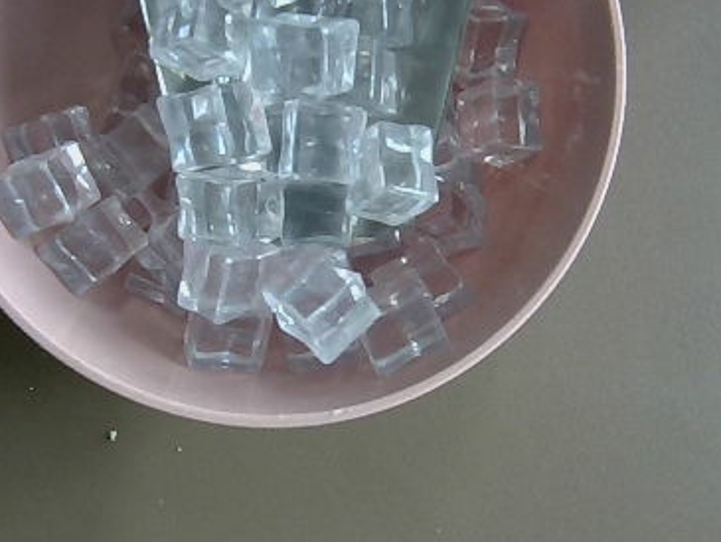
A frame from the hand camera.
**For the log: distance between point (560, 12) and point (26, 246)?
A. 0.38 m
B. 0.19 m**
B. 0.19 m

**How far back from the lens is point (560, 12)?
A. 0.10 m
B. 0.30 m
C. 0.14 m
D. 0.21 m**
B. 0.30 m

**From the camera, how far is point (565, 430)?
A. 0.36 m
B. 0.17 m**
A. 0.36 m

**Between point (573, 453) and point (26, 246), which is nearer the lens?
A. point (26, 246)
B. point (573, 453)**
A. point (26, 246)

